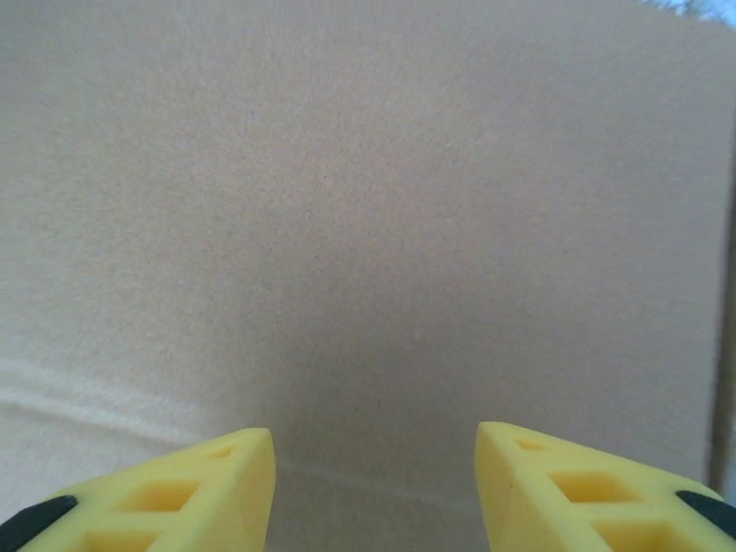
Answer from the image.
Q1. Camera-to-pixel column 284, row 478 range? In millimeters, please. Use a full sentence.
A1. In camera coordinates, pixel column 284, row 478 has a depth of 116 millimetres.

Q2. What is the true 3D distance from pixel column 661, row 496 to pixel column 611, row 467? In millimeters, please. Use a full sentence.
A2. The real-world distance between pixel column 661, row 496 and pixel column 611, row 467 is approximately 9 millimetres.

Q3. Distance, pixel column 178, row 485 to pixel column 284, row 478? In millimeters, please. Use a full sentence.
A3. The distance of pixel column 178, row 485 from pixel column 284, row 478 is about 49 millimetres.

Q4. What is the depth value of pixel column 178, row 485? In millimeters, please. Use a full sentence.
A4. Looking through the camera, pixel column 178, row 485 is about 72 millimetres away.

